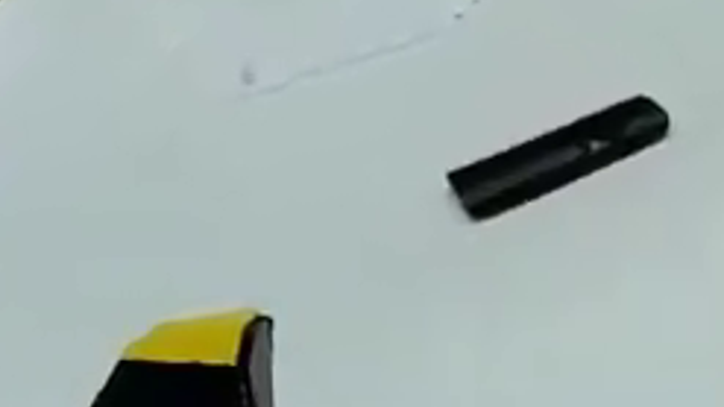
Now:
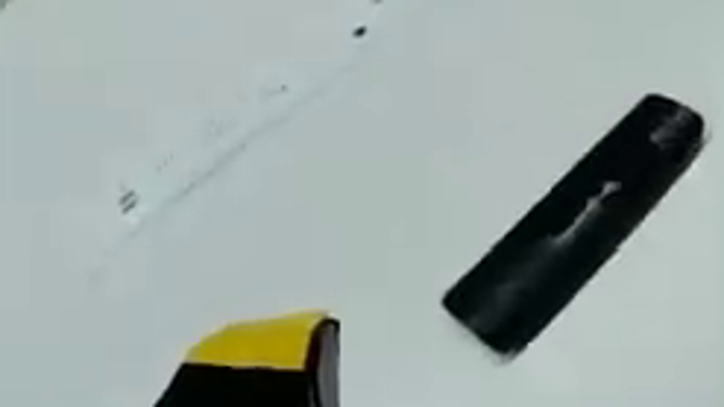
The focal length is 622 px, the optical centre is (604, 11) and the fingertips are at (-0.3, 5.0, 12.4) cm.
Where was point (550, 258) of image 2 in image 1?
[534, 172]
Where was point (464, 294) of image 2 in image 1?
[464, 176]
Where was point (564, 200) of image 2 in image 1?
[554, 140]
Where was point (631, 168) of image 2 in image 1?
[610, 137]
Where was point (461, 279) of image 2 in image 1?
[465, 167]
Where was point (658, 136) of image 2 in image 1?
[635, 123]
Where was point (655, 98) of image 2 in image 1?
[643, 98]
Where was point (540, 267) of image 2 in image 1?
[525, 176]
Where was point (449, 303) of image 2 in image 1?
[452, 177]
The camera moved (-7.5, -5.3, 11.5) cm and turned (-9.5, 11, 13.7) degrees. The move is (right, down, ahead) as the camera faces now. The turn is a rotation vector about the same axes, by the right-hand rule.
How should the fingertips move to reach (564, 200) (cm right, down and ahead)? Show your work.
Match in image 1: (554, 140)
Lens distortion: small
Without the rotation = (554, 140) rotated by (9.5, -11, -13.7) degrees = (454, 61)
Shift in y = 61 - 200 = -139 px
Pixels from centre = 61 - 11 = 50 px
Depth = (focal length * move down - pixels from centre * move ahead) / shift = (622 * (-5.3) - 50 * 11.5) / (-139) = (-3296.6 - 575) / (-139) = -3871.6 / (-139) = 27.9 cm
Right of the camera ≈ -1.9 cm
Down from the camera ≈ 8.8 cm
Offset = (right, down, depth) - fingertips = (-1.9, 8.8, 27.9) - (-0.3, 5.0, 12.4) = (-1.6, 3.8, 15.5) cm
Between the fingers? no
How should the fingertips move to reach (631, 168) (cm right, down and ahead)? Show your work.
Match in image 1: (610, 137)
Lens distortion: small
Without the rotation = (610, 137) rotated by (9.5, -11, -13.7) degrees = (509, 43)
Shift in y = 43 - 168 = -125 px
Pixels from centre = 43 - 11 = 32 px
Depth = (focal length * move down - pixels from centre * move ahead) / shift = (622 * (-5.3) - 32 * 11.5) / (-125) = (-3296.6 - 368) / (-125) = -3664.6 / (-125) = 29.3 cm
Right of the camera ≈ 1.3 cm
Down from the camera ≈ 7.6 cm
Offset = (right, down, depth) - fingertips = (1.3, 7.6, 29.3) - (-0.3, 5.0, 12.4) = (1.6, 2.6, 16.9) cm
Between the fingers? no
